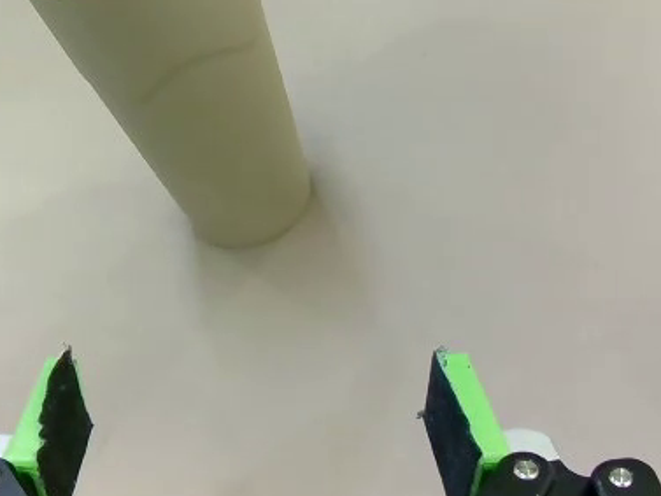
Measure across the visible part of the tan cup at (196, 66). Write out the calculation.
True size ~ 7.1 cm
Endpoints: (98, 94), (272, 46)
Size in pixels = sqrt((272 - 98)**2 + (94 - 46)**2) = 180 px
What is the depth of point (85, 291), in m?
0.32
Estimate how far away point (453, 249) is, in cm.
27.6
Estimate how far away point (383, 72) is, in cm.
37.0
